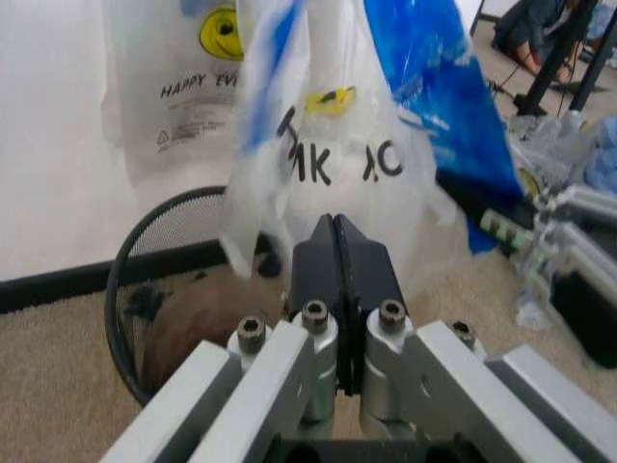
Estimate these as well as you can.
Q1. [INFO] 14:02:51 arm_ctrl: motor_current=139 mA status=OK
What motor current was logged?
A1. 139 mA

Q2. How far is the yellow smiley near (222, 38) from where the picture was taken? (Unit: cm) Format: JSON
A2. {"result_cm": 42.6}

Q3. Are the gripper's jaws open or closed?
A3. Closed, or nearly so.

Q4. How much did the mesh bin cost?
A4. The photo doesn't show what it cost, so I can't tell.

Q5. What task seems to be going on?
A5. A robot seems to be handling plastic bags around a mesh bin, perhaps putting one in or taking one out.

